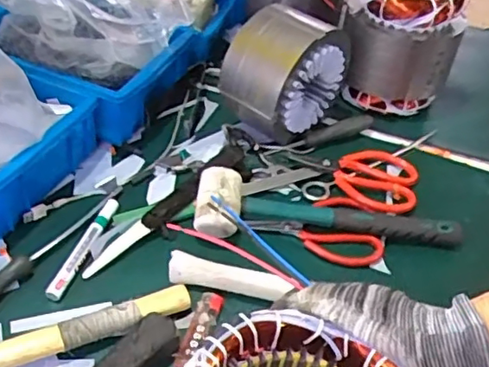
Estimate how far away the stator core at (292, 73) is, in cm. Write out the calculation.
Opposite edges: (309, 15), (260, 132)
Real size across the view ≈ 15.9 cm
Size in pixels = √((309 − 260)² + (132 − 15)²) = 127 px
Focal length ≈ 590 px
Depth = focal length × real size ÷ size in pixels = 590 × 15.9 ÷ 127 = 73.9 cm
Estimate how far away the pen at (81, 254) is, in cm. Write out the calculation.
Opposite edges: (116, 200), (50, 299)
Real size across the view ≈ 12.8 cm
Size in pixels = √((116 − 50)² + (299 − 200)²) = 119 px
Depth = focal length × real size ÷ size in pixels = 590 × 12.8 ÷ 119 = 63.5 cm
